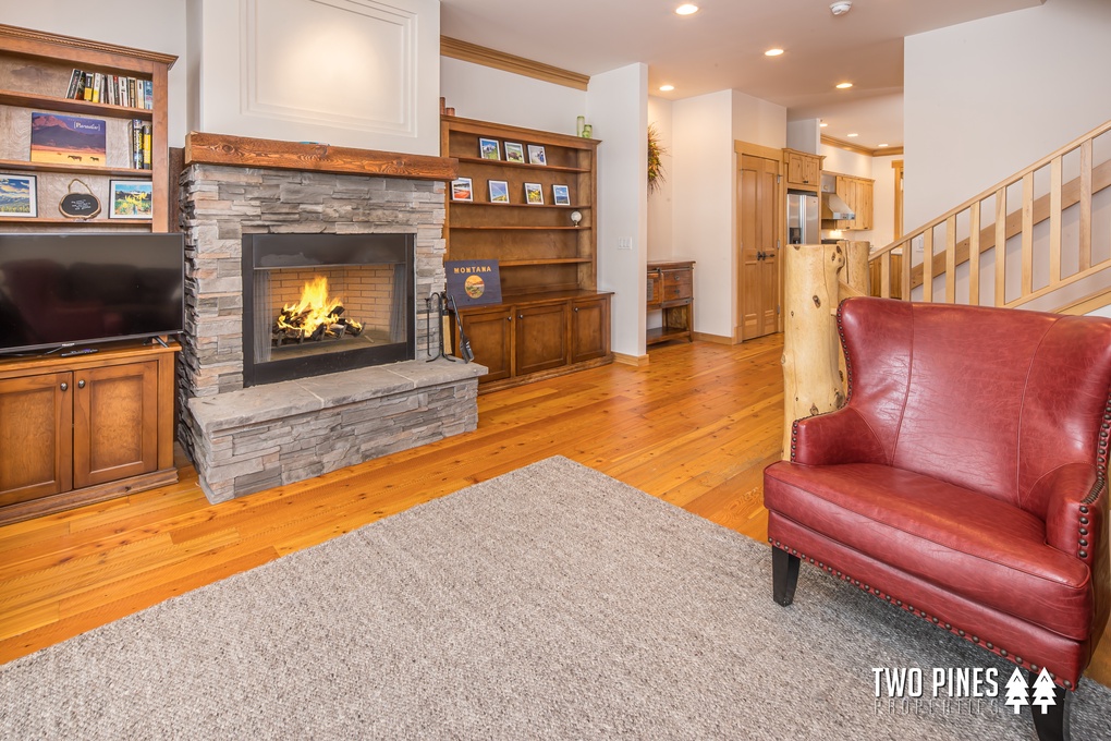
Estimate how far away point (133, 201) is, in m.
3.30
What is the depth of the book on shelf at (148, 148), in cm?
327.1
